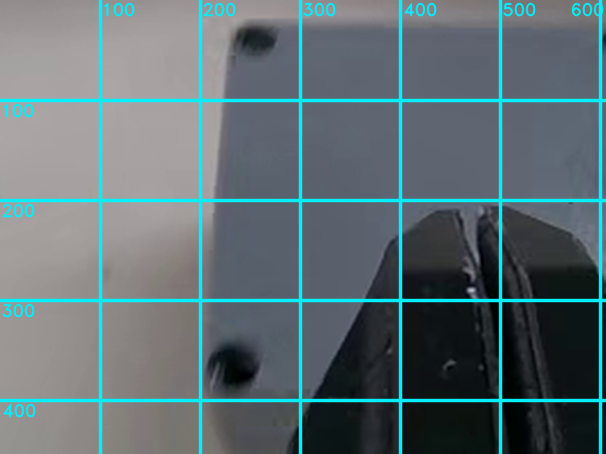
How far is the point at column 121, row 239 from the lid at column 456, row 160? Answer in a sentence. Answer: Going straight from the point at column 121, row 239 to the lid at column 456, row 160 covers 3.4 inches.
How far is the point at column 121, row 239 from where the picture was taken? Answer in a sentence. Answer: The distance from the camera to the point at column 121, row 239 is 7.8 inches.
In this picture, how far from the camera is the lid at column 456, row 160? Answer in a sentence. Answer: Relative to the camera, the lid at column 456, row 160 sits at a depth of 5.6 inches.
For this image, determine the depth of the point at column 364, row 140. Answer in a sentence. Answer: The estimated depth of the point at column 364, row 140 from the camera is 5.7 inches.
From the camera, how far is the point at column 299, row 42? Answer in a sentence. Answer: The camera is separated from the point at column 299, row 42 by 6.1 inches.
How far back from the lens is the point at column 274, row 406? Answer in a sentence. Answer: The range from the camera to the point at column 274, row 406 is 5.1 inches.
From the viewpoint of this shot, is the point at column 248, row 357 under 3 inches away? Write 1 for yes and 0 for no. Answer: 0
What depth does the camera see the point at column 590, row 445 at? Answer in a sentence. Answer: The point at column 590, row 445 is at a depth of 2.4 inches.
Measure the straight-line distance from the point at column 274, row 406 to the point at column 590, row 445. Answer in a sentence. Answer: A straight line from the point at column 274, row 406 to the point at column 590, row 445 would be 2.9 inches long.
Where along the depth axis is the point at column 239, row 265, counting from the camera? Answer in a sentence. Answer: The estimated depth of the point at column 239, row 265 from the camera is 5.4 inches.
